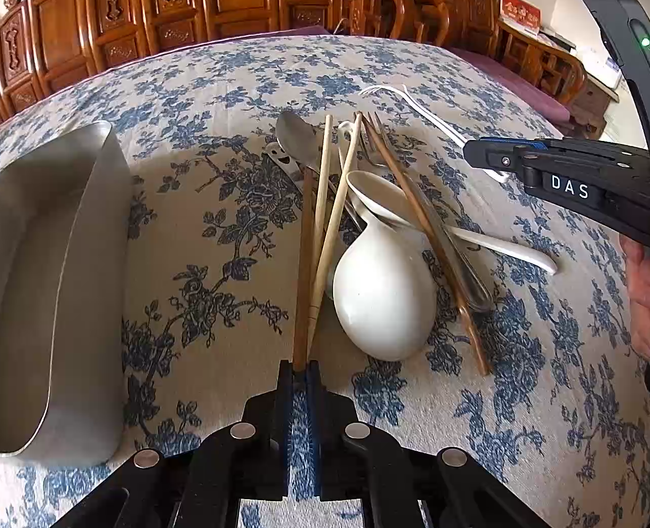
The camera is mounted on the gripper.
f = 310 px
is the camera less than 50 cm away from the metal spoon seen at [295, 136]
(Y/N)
Y
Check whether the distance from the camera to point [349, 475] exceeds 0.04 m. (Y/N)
Y
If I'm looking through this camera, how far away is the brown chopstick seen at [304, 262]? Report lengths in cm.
15.5 cm.
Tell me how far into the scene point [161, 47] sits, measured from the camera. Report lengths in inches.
31.9 in or so.
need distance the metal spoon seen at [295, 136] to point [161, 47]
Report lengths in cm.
Estimated: 108.7 cm.
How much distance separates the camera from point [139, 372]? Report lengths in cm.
About 11.9 cm.
